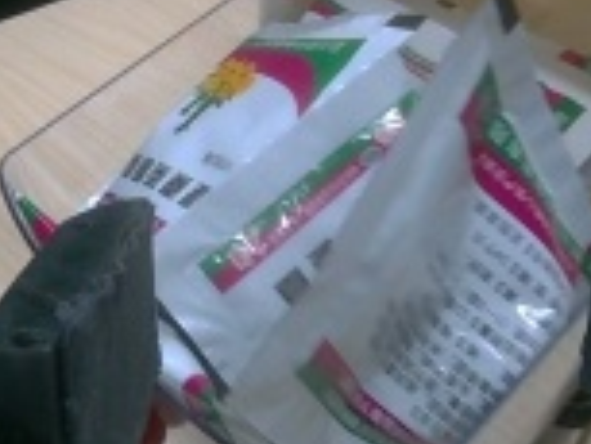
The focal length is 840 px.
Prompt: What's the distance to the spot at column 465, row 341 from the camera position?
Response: 15.7 centimeters.

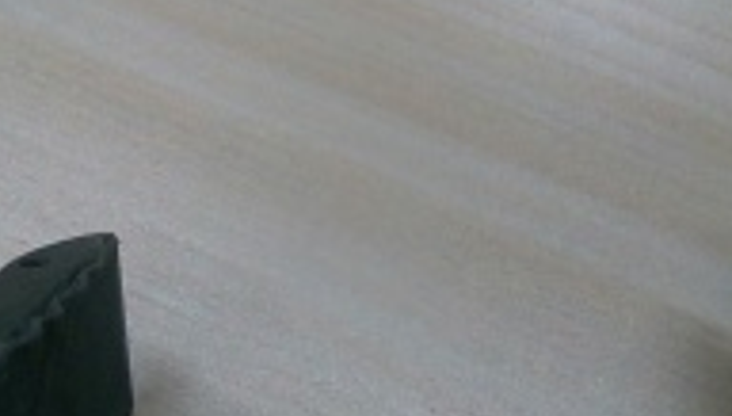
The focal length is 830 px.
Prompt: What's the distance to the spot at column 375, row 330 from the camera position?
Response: 10.8 centimeters.

